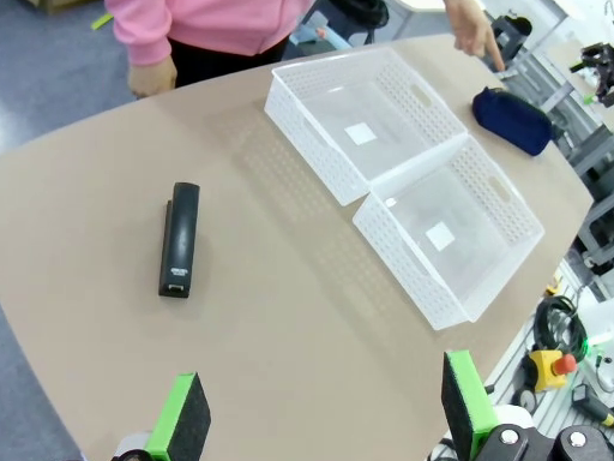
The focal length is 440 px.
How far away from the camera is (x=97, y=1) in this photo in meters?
1.933

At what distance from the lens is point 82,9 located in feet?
6.126

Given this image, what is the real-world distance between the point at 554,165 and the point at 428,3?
23.99 inches

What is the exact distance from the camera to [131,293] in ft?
1.404

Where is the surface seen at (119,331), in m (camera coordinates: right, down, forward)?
(-0.189, 0.102, 0.404)

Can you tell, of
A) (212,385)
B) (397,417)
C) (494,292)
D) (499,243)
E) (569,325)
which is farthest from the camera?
(569,325)

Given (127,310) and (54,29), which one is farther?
(54,29)

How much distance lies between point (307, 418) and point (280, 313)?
122 mm

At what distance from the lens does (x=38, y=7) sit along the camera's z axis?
5.791 feet

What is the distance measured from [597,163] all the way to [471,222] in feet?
8.550

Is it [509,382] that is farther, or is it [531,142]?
[531,142]

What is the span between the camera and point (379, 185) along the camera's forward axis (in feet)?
1.814

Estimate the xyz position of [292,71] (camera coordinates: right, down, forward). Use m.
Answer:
(-0.019, -0.231, 0.604)

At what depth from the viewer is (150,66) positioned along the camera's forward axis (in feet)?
2.048

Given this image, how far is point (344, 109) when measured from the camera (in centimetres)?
71.3

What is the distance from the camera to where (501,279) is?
58.1 centimetres

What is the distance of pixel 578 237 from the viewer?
2.436 metres

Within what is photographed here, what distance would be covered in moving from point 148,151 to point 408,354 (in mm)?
419

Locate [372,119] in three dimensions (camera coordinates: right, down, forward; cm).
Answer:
(11.4, -19.1, 73.1)

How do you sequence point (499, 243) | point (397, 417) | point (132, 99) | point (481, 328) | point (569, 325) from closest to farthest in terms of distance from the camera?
point (397, 417) → point (481, 328) → point (499, 243) → point (569, 325) → point (132, 99)

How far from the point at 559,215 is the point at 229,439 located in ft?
2.716

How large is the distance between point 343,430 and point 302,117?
1.300ft

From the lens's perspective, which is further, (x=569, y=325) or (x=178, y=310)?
(x=569, y=325)
